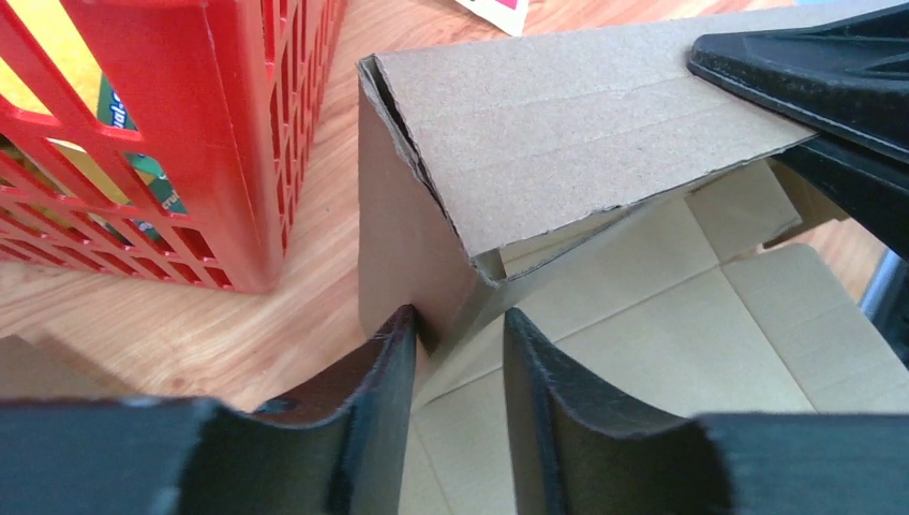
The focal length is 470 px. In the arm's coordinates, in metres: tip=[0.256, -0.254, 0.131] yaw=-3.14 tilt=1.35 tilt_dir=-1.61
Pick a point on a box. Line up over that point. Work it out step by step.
Box: pixel (579, 195)
Where the gripper would land: (458, 315)
Offset right in the image ≈ 0.011 m
Offset up in the image ≈ 0.003 m
Image right, in the arm's axes = (cos(yaw), sin(yaw)) = (cos(-3.14), sin(-3.14)) = (-1.000, -0.002)
Image up, in the arm's axes = (-sin(yaw), cos(yaw)) = (0.002, -1.000)
Move = offset right · image right + offset up · image up = 0.011 · (-1.000, -0.002) + 0.003 · (0.002, -1.000) = (-0.011, -0.003) m
Target = tip + move = (0.256, -0.254) + (-0.011, -0.003) = (0.245, -0.257) m
Length of the move = √((-0.011)² + (-0.003)²) = 0.011 m
Already lined up (within 0.02 m)? 0.011 < 0.02, so yes
